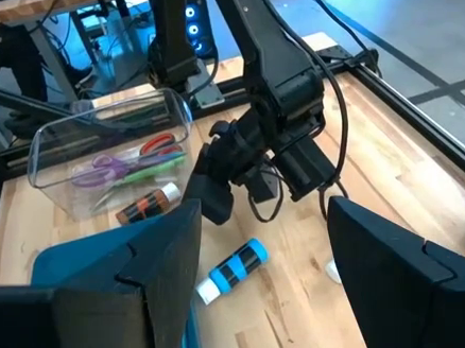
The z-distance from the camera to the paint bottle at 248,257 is 440 mm.
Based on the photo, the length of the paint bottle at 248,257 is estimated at 98 mm.
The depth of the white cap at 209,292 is 420 mm.
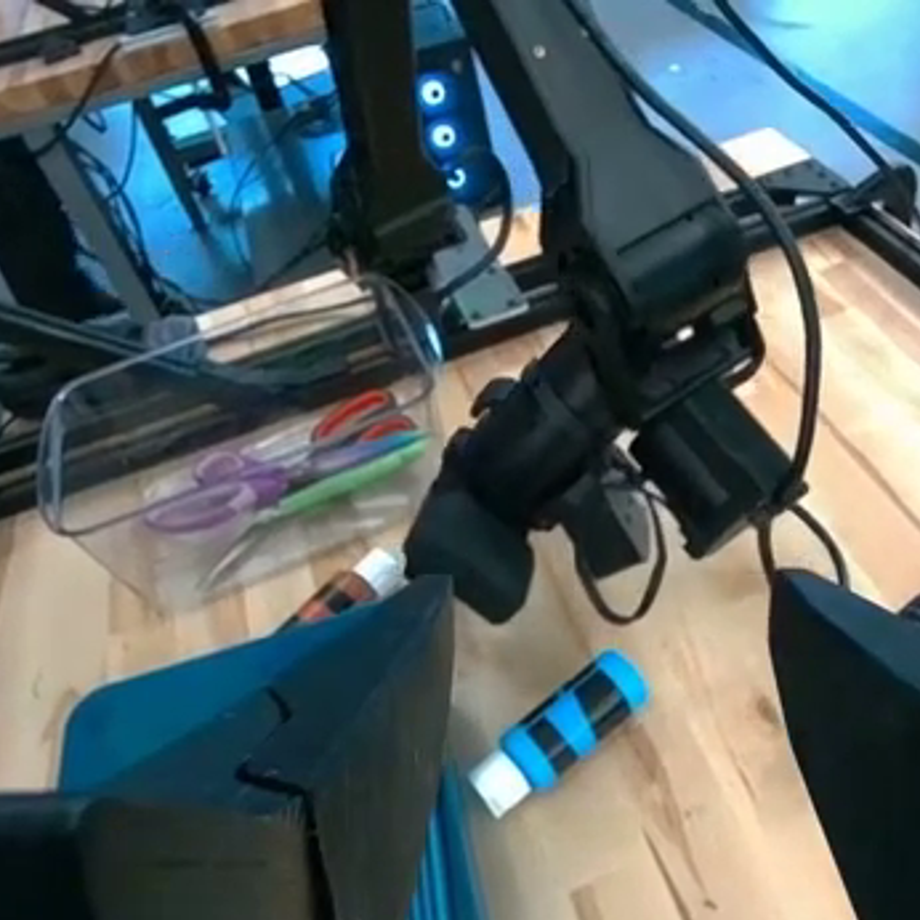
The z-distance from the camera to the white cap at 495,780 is 419 mm.
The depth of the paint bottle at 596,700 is 436 mm.
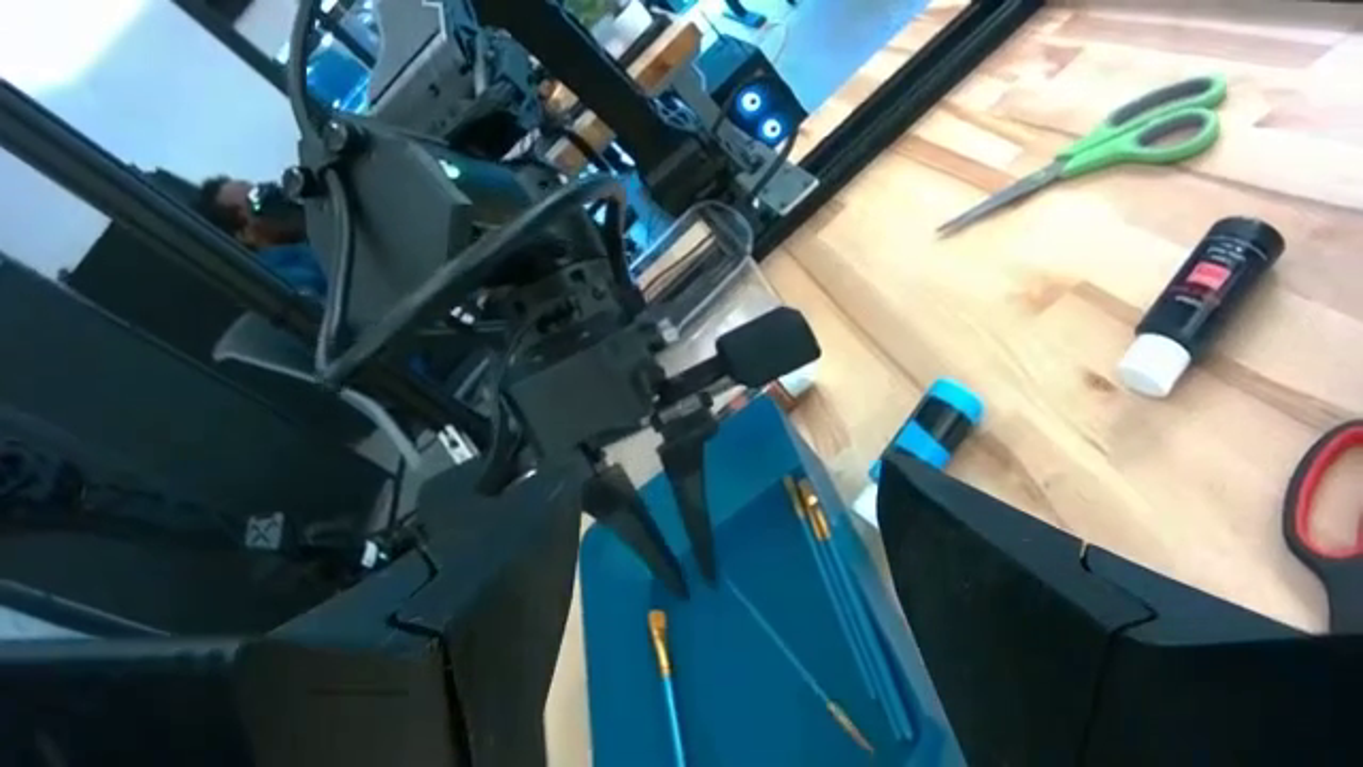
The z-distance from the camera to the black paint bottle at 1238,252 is 348 mm.
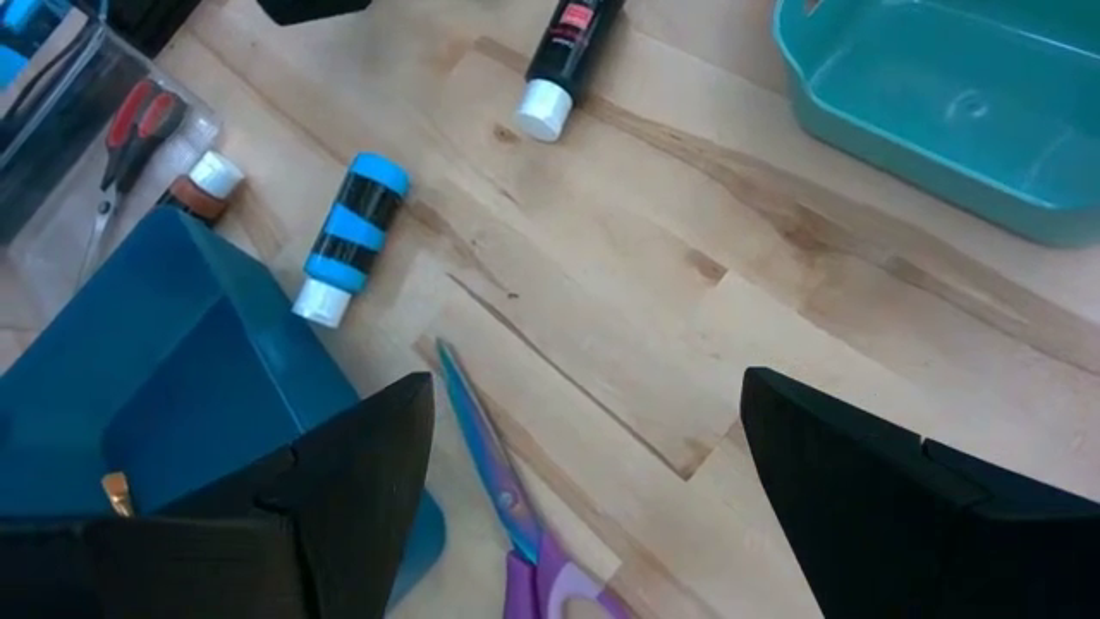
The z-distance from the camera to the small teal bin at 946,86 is 246 mm.
